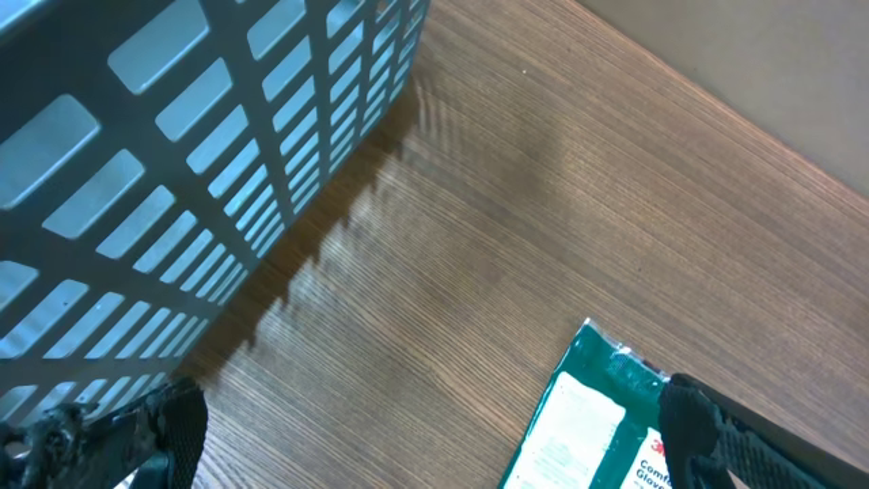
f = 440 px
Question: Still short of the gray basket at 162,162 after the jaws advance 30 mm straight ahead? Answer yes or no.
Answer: Yes.

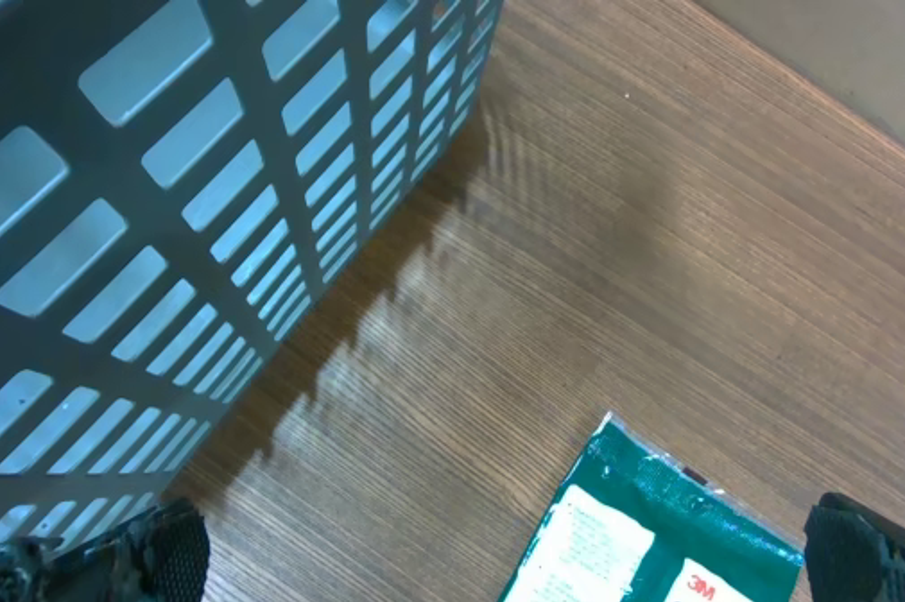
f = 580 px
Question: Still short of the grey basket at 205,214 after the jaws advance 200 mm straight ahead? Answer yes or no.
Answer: No.

